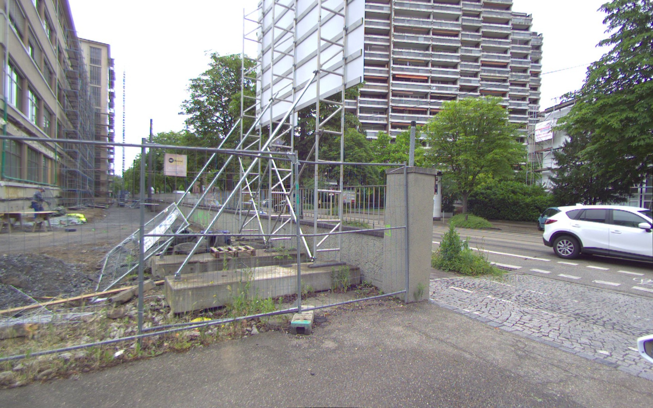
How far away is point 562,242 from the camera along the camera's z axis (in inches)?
417

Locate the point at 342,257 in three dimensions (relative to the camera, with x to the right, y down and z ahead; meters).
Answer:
(0.27, 0.94, 6.38)

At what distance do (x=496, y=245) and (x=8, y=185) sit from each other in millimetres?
25864

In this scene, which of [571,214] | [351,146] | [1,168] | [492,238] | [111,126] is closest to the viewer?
[571,214]

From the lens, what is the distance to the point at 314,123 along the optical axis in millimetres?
5654

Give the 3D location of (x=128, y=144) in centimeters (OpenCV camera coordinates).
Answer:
(-195, -58, 326)

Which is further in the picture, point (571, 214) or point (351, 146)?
point (351, 146)

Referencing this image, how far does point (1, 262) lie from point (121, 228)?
10718 millimetres

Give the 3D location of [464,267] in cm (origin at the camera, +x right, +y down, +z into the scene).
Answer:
(320, 139, 790)

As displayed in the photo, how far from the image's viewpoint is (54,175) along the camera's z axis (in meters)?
35.1

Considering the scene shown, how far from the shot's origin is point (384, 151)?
53.4 metres

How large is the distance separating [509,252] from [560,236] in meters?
1.54

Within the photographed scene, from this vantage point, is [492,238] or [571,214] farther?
[492,238]

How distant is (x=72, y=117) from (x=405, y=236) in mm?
47952

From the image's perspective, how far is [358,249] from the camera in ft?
19.5

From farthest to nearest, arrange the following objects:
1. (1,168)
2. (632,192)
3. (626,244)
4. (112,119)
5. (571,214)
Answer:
(112,119)
(632,192)
(1,168)
(571,214)
(626,244)

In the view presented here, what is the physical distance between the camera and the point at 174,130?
53558mm

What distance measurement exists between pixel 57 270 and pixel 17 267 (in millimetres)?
535

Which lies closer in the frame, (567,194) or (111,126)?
(567,194)

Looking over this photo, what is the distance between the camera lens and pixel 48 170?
31.8 meters

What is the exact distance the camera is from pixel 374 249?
559 cm

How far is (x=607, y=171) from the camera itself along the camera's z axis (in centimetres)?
2082

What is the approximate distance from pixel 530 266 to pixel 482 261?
1.70m
